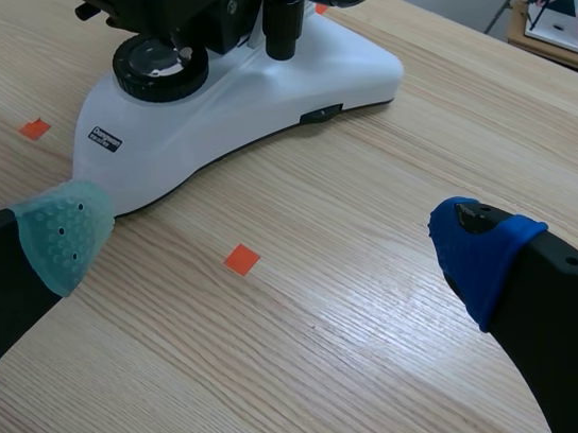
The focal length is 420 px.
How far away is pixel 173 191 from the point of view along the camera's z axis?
0.33 m

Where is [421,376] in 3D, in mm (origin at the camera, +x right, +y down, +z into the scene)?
(87, 105, 272)

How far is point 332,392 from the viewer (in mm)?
264

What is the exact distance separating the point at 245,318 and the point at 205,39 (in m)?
0.20

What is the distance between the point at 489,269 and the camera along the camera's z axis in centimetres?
9.3

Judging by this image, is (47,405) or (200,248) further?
(200,248)

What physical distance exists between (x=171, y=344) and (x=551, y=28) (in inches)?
46.93

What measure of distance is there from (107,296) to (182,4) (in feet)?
0.64

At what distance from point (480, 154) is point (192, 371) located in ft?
1.01

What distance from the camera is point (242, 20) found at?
297 millimetres

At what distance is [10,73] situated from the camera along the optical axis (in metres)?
0.38

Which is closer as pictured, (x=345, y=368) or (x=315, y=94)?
(x=345, y=368)

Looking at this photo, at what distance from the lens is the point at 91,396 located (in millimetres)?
253

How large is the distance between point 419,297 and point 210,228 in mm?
162

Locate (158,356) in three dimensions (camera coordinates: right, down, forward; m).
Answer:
(-0.082, 0.088, 0.267)

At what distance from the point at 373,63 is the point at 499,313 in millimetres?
316

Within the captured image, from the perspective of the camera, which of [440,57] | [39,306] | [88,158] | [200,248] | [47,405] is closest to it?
[39,306]

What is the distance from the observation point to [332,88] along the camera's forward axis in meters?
0.35

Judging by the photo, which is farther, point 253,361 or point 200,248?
point 200,248

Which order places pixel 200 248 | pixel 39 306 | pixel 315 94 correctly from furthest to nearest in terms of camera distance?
pixel 315 94 → pixel 200 248 → pixel 39 306

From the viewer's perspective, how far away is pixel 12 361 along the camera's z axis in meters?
0.26

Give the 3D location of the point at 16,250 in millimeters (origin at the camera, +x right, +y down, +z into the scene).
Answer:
(-57, 7, 89)

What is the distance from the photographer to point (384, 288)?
30.2cm
